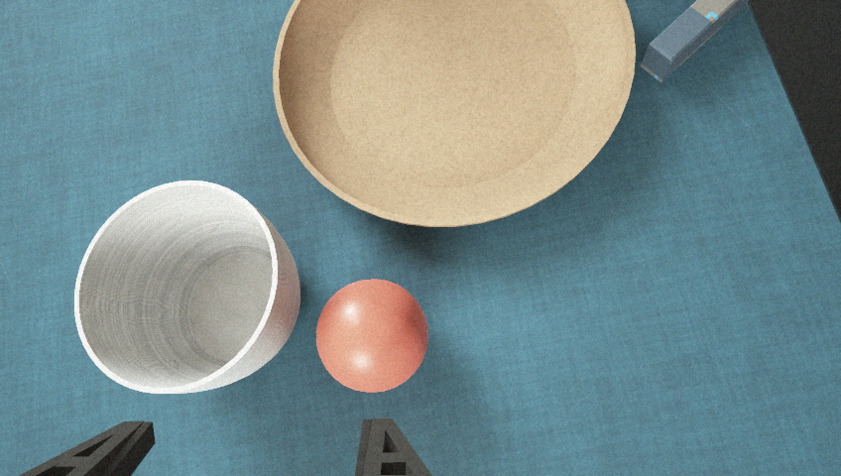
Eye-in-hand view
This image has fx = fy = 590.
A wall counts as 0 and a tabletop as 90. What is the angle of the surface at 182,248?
18°
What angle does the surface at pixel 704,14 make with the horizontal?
0°
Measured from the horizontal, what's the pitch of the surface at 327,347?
43°
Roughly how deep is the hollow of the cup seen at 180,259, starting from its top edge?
5.0 centimetres
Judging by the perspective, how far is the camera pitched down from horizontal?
72°
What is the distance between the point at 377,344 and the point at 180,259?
9.7 centimetres
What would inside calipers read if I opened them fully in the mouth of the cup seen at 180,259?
6.7 centimetres
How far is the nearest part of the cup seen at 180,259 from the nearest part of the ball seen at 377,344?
0.9 centimetres
